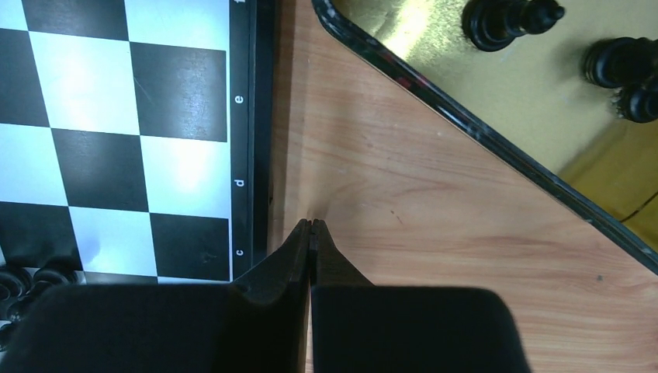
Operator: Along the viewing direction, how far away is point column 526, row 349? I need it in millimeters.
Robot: Approx. 189 millimeters
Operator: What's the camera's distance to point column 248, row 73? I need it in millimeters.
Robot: Approx. 119 millimeters
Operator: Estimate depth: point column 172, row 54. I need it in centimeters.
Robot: Approx. 11.4 centimeters
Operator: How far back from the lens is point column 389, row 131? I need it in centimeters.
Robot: Approx. 14.0 centimeters
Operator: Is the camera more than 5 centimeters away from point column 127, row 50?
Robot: Yes
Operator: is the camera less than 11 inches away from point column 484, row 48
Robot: Yes
